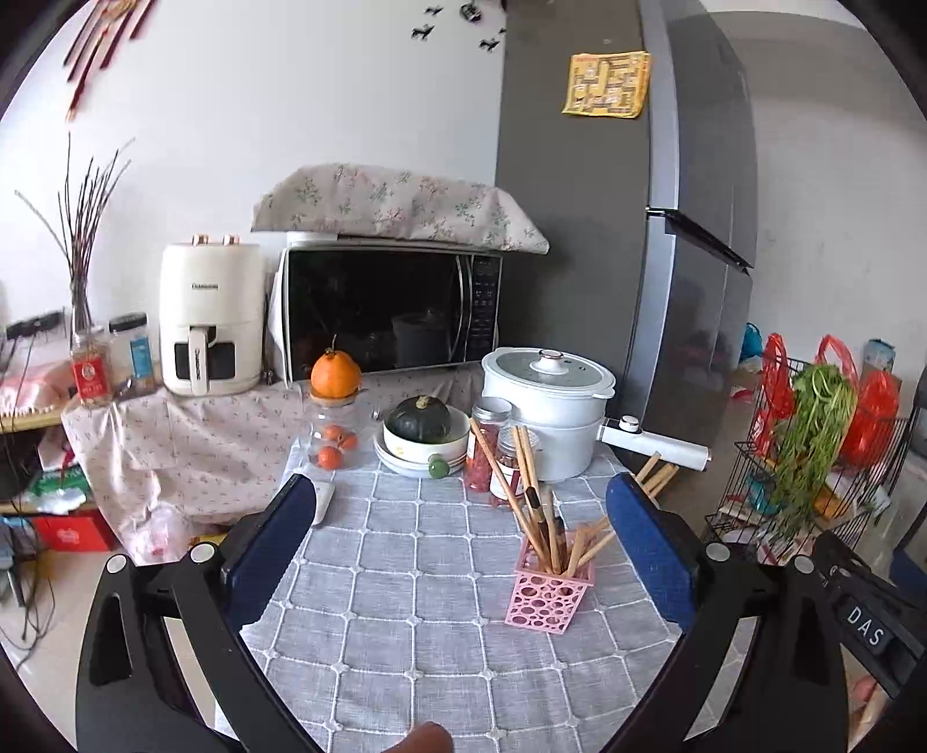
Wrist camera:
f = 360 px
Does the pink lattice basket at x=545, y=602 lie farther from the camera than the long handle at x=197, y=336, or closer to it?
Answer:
closer
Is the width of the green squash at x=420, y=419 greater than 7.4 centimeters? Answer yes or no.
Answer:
yes
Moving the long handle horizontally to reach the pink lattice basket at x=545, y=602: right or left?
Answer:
right
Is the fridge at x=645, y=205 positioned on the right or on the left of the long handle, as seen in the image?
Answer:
right
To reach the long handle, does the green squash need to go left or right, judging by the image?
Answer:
left
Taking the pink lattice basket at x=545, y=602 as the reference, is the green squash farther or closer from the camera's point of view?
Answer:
farther
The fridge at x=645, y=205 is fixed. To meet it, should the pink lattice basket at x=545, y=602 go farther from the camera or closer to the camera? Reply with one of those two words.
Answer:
farther
